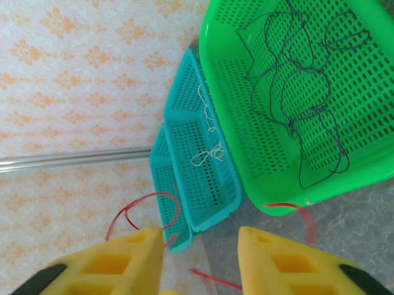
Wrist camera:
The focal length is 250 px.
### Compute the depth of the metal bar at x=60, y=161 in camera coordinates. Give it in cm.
I'd estimate 79.6 centimeters.

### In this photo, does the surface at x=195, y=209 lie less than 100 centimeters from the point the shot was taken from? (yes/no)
yes

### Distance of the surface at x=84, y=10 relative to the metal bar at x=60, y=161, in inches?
About 21.0 inches, straight-line.

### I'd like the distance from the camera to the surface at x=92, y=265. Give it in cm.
Approximately 6.8 centimeters.

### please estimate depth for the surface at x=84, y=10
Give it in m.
Maybe 0.419 meters.

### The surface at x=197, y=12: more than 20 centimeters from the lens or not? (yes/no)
yes

